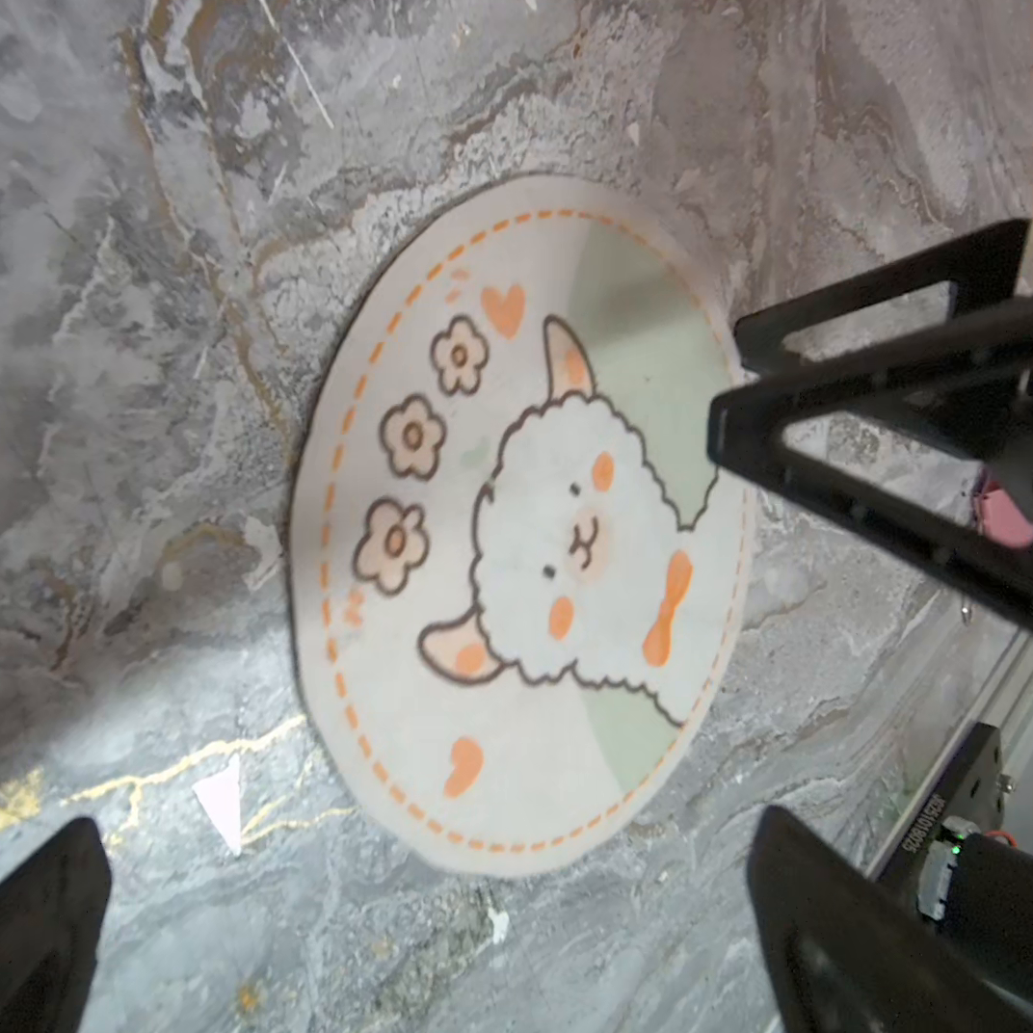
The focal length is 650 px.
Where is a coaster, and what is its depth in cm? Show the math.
Position in the image: (524, 527)
Endpoints: (510, 181), (532, 872)
Span in pixels = √((532 − 510)² + (872 − 181)²) = 691 px
Actual span ≈ 17.6 cm
Distance = focal length × actual span ÷ span in pixels = 650 × 17.6 ÷ 691 = 16.6 cm
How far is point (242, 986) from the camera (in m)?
0.136
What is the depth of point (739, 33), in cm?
21.3
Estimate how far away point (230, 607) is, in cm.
13.0
